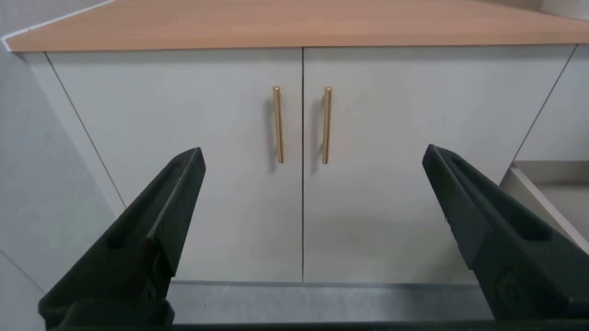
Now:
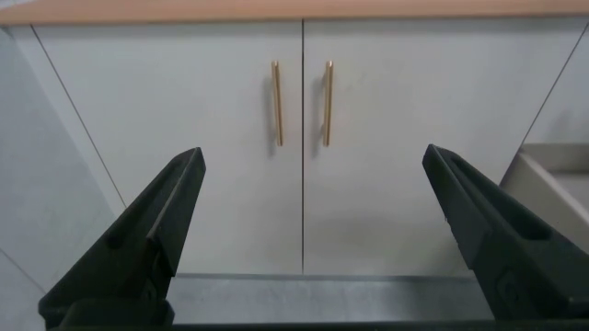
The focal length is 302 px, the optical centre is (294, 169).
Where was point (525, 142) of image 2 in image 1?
[516, 157]
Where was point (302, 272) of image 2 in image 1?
[302, 279]
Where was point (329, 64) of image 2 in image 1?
[328, 89]
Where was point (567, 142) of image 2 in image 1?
[557, 159]
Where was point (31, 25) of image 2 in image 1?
[45, 52]
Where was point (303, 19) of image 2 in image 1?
[303, 49]
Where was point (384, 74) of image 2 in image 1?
[380, 97]
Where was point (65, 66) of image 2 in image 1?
[76, 88]
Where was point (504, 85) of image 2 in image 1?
[496, 107]
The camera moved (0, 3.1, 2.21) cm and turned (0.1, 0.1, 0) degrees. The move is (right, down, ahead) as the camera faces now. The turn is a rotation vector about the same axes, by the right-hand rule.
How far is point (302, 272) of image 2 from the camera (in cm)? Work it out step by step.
In image 1: (302, 279)
Lens distortion: small
With the camera's turn undone = (302, 279) rotated by (-0.1, -0.1, 0) degrees = (301, 280)
Parallax in y = 280 − 272 = 8 px, too small to triangulate
Depth by eye ≈ 83.0 cm
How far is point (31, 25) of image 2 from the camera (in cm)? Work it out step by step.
In image 1: (45, 52)
Lens distortion: small
With the camera's turn undone = (45, 52) rotated by (-0.1, -0.1, 0) degrees = (44, 52)
Parallax in y = 52 − 25 = 27 px
Pixels from centre = 52 − 169 = -117 px
Depth = (focal length × move down − pixels from centre × move ahead) ÷ parallax = (302 × 3.1 − (-117) × 2.21) ÷ 27 = (936.2 − (-258.57)) ÷ 27 = 1194.77 ÷ 27 = 44.3 cm
